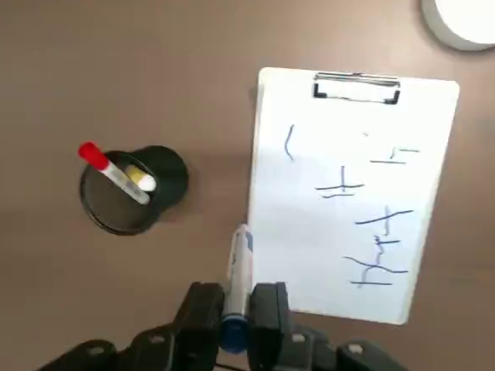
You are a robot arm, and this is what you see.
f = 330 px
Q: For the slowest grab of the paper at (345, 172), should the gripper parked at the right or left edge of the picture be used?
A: Left
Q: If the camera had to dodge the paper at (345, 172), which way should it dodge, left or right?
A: Left
